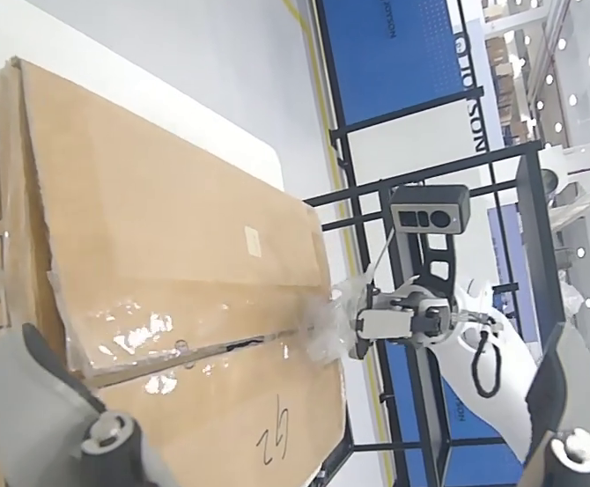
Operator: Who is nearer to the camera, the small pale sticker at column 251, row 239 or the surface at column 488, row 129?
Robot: The small pale sticker at column 251, row 239, I think.
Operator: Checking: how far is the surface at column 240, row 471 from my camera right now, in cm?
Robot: Close to 23.1 cm.
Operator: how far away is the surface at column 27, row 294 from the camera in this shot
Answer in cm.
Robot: The depth is 15.1 cm.
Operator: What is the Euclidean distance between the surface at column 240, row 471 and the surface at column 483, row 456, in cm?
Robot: Approximately 233.5 cm.
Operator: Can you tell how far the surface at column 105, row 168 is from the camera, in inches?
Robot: It's roughly 7.5 in from the lens.
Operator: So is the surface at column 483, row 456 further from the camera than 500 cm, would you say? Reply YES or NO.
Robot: NO.
